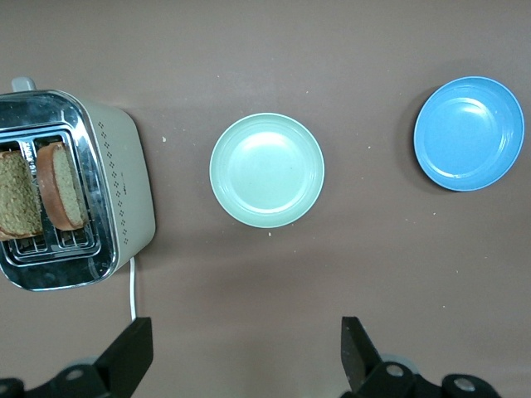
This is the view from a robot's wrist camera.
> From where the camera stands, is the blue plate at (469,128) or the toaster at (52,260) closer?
The toaster, I think.
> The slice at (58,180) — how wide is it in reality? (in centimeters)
Close to 4.5 centimetres.
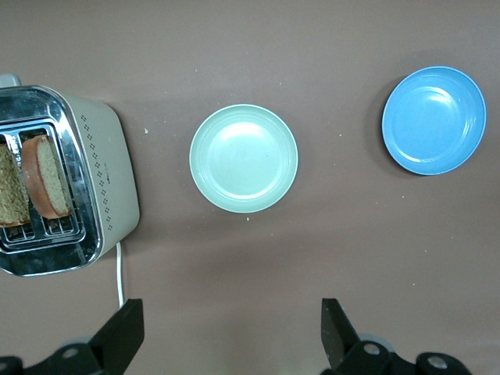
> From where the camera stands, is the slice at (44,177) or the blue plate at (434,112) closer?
The slice, I think.
